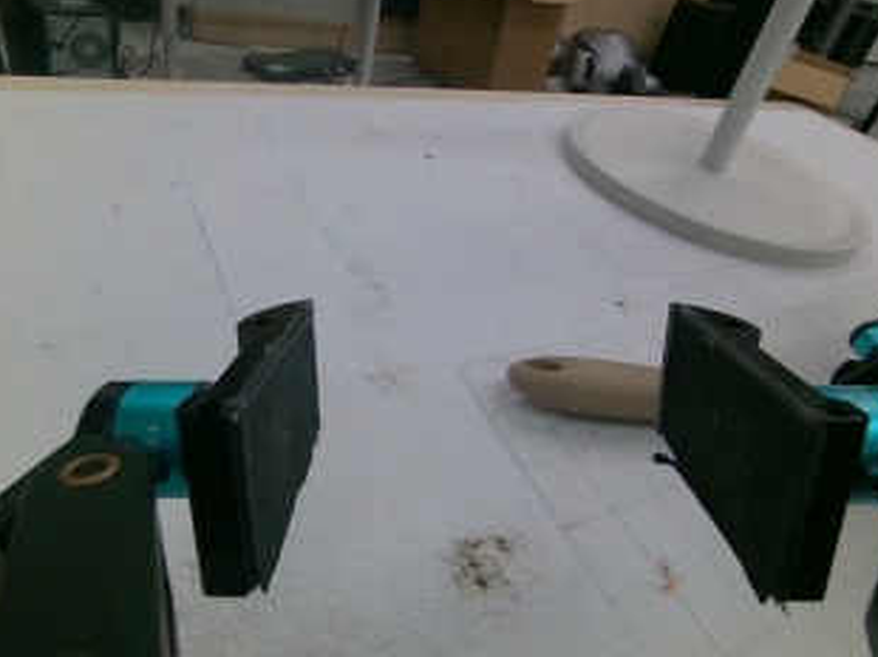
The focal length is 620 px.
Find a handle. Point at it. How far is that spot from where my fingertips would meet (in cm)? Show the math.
Where the fingertips would meet: at (483, 357), depth ≈ 11.4 cm
Handle: at (590, 386), depth ≈ 21.5 cm
Forward = object depth - fingertip depth = 21.5 - 11.4 = 10.1 cm
Right of the fingertips ≈ 4.6 cm
Down from the fingertips ≈ 1.7 cm
Straight-line distance = √(forward² + right² + down²) = √(10.1² + 4.6² + 1.7²) = 11.2 cm
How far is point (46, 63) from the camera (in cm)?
140.6
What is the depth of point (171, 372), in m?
0.204
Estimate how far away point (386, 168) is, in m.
0.353
